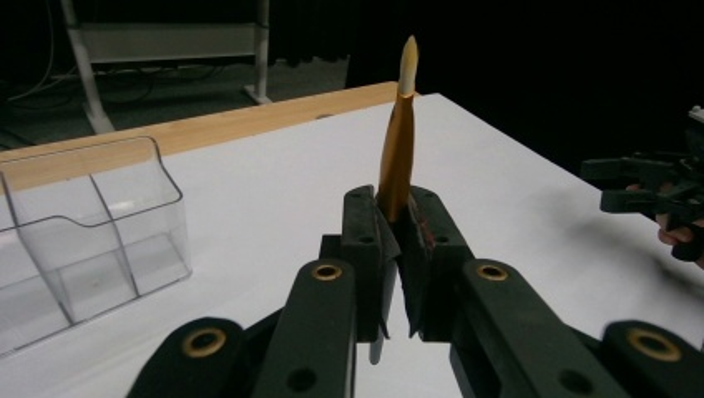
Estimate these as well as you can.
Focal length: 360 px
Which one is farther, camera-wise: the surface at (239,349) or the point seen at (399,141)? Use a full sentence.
Checking the surface at (239,349) against the point seen at (399,141), the farther from the camera turns out to be the point seen at (399,141).
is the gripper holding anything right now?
yes, it's pinching a thin orange-brown object with a pale tip, which looks like a brush or something similar.
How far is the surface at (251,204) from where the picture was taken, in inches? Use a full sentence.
From the viewpoint of this photo, the surface at (251,204) is 14.8 in away.
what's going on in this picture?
a black robot gripper holds a slim orange-brown item with a pale tip above a white-covered table, with a clear divided container on the left and part of another dark gripper on the right.
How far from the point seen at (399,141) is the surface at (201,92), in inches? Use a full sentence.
The direct distance between the surface at (201,92) and the point seen at (399,141) works out to 79.9 in.
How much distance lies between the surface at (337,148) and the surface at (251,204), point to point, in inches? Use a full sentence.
From the surface at (337,148) to the surface at (251,204) it is 6.3 in.
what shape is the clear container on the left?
it's a boxy, open-topped shape with rounded corners and dividers inside.
